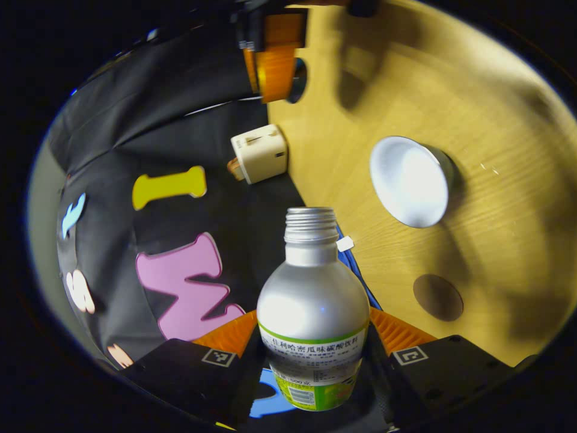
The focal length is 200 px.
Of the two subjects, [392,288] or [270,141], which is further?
[270,141]

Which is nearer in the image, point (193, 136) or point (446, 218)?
point (446, 218)

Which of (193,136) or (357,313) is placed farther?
(193,136)

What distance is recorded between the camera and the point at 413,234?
0.206 metres

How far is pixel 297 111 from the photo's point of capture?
0.401 m

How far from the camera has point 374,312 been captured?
110mm

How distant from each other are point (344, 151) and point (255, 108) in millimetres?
484

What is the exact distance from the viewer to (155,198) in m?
0.549

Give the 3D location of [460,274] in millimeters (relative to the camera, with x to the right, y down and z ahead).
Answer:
(184, 73, 137)

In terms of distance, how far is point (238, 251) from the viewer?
0.523m

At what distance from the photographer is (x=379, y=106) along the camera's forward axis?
0.546 ft

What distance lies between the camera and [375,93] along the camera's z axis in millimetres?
159

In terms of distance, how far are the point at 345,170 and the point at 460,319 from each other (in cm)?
32.8

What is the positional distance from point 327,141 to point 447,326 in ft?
1.365

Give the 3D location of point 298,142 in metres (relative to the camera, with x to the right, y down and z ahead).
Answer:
(0.021, -0.224, 0.475)

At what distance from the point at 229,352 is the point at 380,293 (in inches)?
15.00

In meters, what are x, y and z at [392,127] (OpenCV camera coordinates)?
(0.109, -0.111, 0.166)

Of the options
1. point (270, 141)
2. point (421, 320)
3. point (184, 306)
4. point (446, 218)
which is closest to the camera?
point (446, 218)

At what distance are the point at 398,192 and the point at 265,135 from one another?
510 mm

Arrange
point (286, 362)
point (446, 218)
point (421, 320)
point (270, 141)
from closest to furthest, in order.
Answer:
point (286, 362), point (446, 218), point (421, 320), point (270, 141)

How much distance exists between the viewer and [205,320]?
0.410 m

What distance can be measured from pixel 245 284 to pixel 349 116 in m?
0.489

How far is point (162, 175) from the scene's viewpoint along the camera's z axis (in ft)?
1.905
